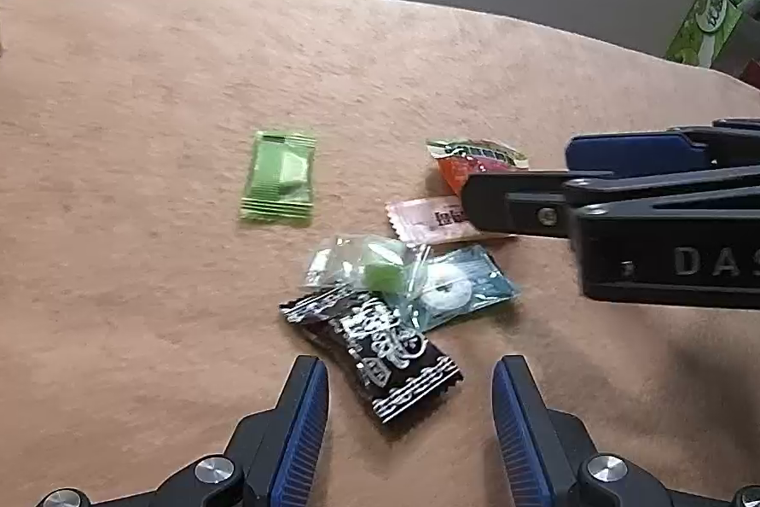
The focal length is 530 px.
- What depth would a depth sensor at the camera report for the black candy wrapper @ (394, 367)? Answer in centimeters.
- 14.0 centimeters
- width check, the green ribbed packet @ (275, 194) vs 4 centimeters: is it wider
- no
- Let me check the distance from the tan blanket @ (72, 301) to the black candy wrapper @ (394, 367). Answer in centimeters.
- 9.9 centimeters
